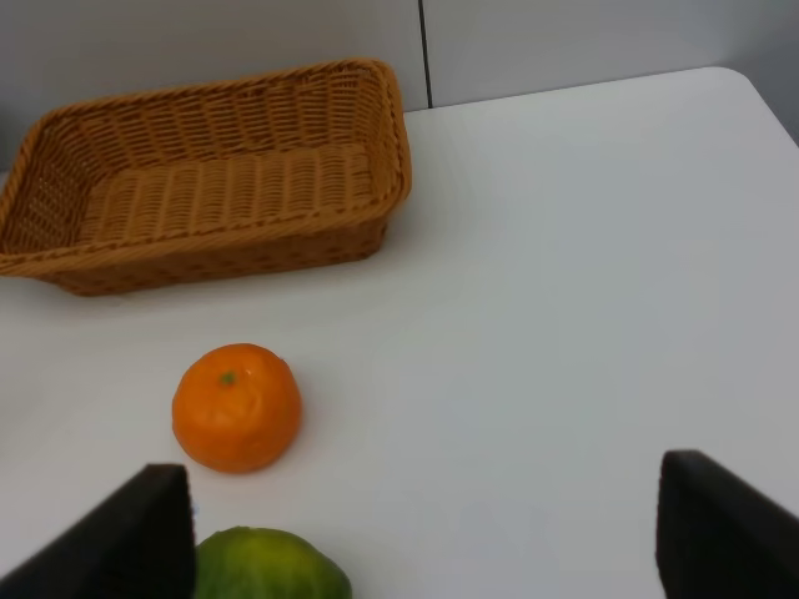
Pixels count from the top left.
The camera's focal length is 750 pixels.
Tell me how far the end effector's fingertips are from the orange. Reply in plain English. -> Distance from the claw tips to the orange is estimated at 30.4 centimetres.
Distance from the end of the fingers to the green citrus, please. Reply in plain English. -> The green citrus is located 22.8 centimetres from the end effector's fingertips.
